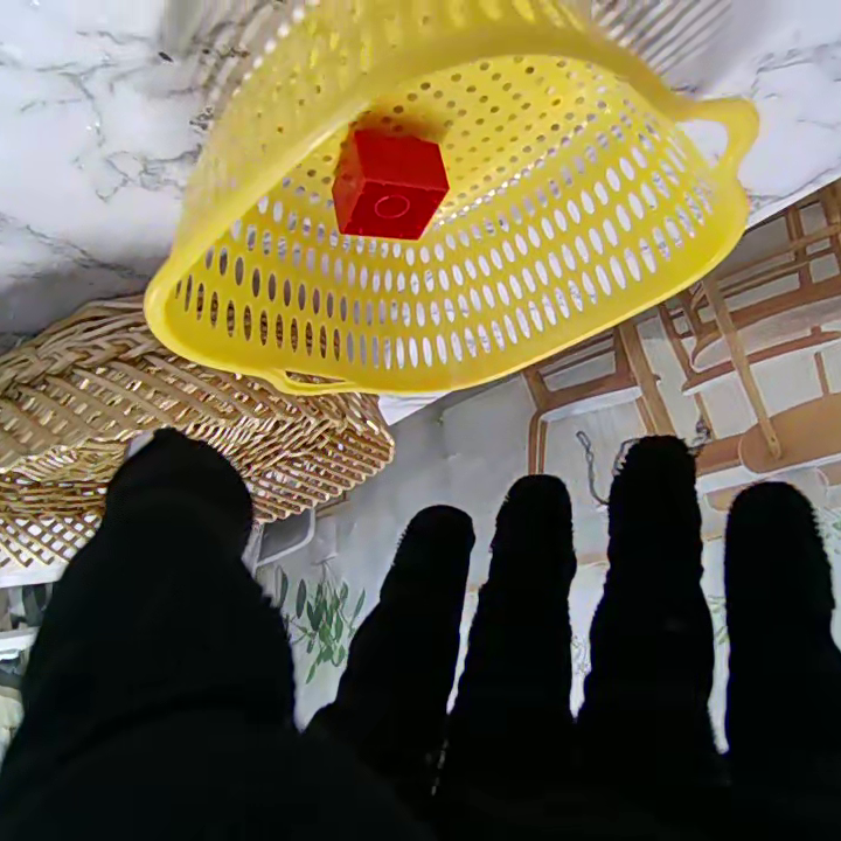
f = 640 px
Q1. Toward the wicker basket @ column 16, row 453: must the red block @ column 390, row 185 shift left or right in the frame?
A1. left

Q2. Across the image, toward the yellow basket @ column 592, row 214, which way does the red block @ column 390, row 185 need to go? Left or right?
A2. right

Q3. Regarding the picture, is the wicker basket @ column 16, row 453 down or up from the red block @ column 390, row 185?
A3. down

